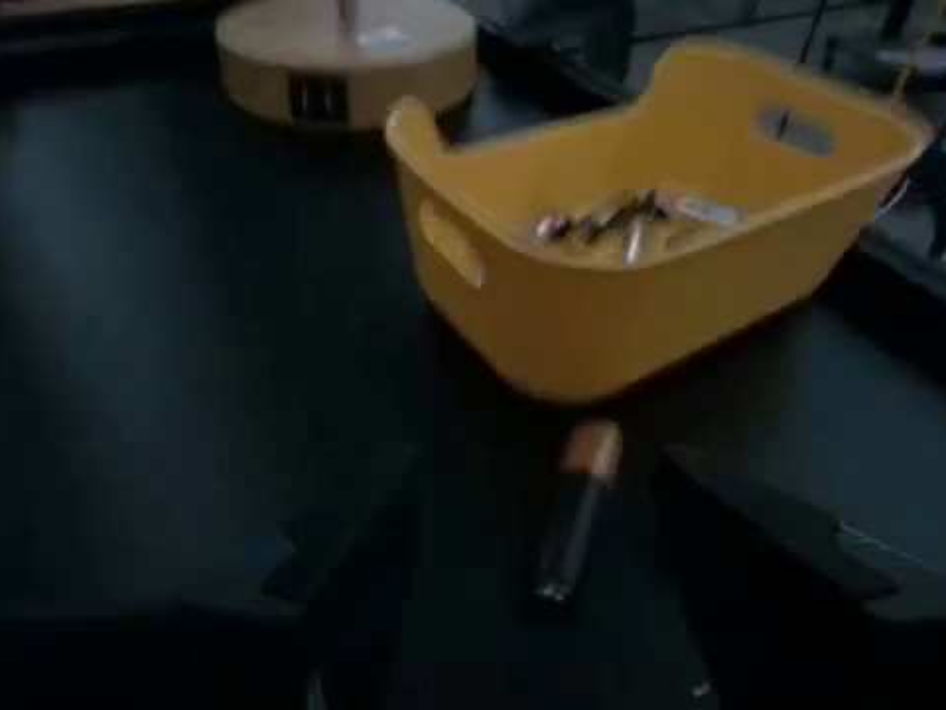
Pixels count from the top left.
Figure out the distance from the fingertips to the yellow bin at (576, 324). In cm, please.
about 6 centimetres
